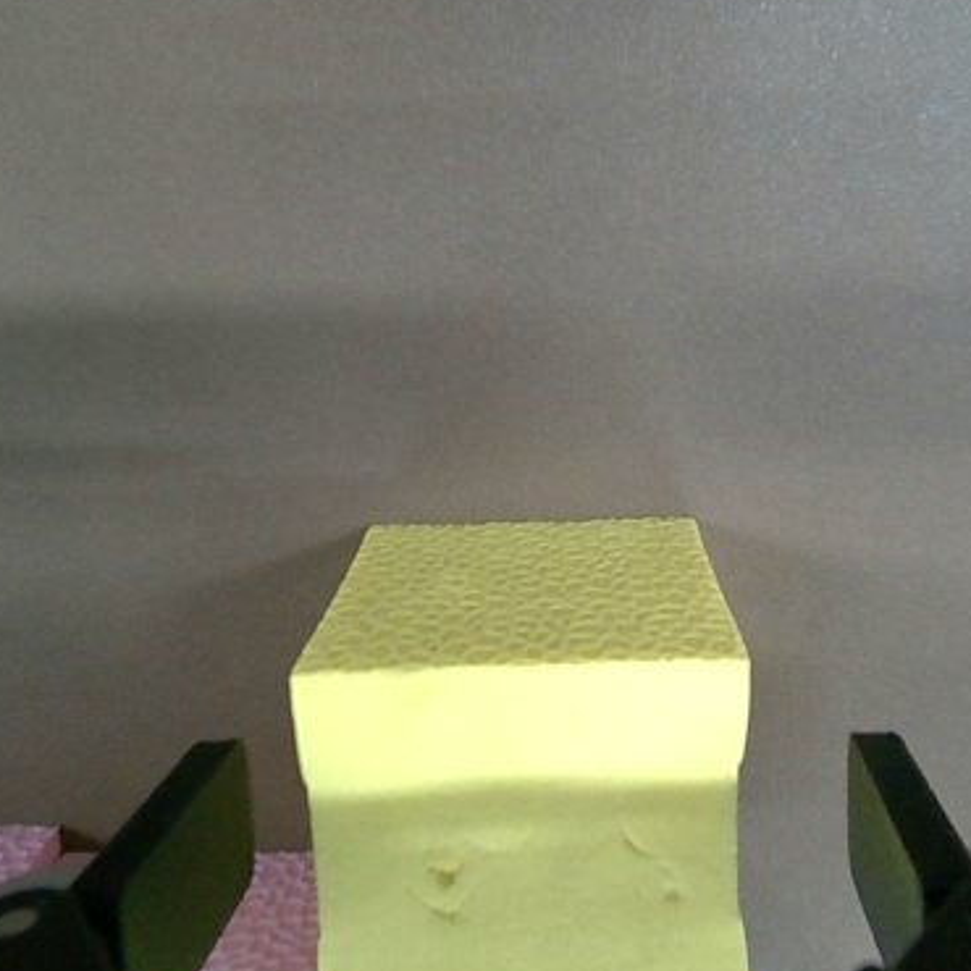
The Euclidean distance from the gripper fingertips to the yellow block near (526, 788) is 0.04 m.
